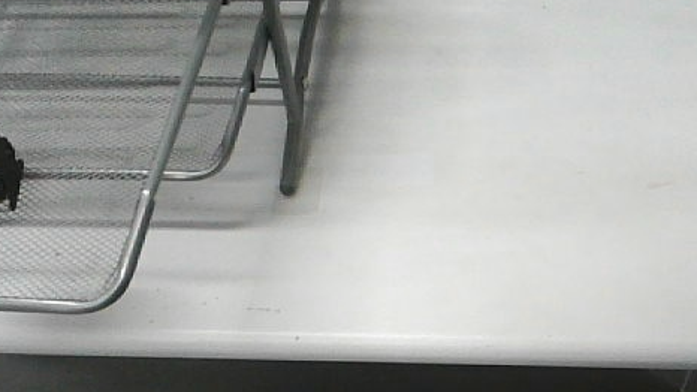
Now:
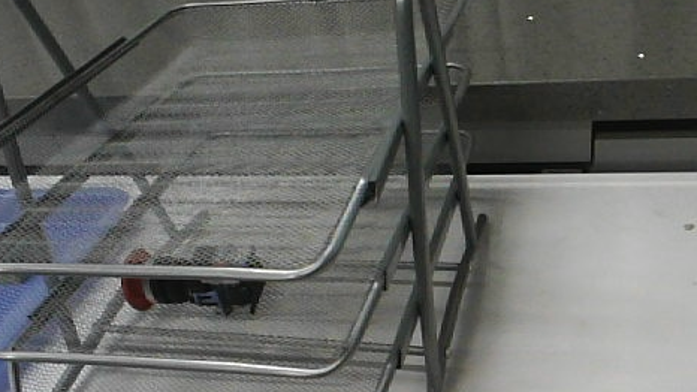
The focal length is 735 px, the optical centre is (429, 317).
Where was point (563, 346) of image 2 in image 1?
[419, 74]
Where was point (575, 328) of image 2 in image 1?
[430, 56]
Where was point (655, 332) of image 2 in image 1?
[506, 57]
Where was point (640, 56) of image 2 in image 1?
out of view
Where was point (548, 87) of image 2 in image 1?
out of view
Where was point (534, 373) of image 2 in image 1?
[392, 101]
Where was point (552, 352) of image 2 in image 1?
[409, 80]
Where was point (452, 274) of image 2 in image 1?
[304, 4]
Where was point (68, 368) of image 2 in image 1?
out of view
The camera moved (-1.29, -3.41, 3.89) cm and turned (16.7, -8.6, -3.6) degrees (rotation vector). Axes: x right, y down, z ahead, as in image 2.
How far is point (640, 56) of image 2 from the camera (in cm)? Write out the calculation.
In image 1: out of view, so can't triangulate
Estimated depth ≈ 67.0 cm
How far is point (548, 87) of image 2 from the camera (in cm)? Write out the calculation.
In image 1: out of view, so can't triangulate
Estimated depth ≈ 65.4 cm
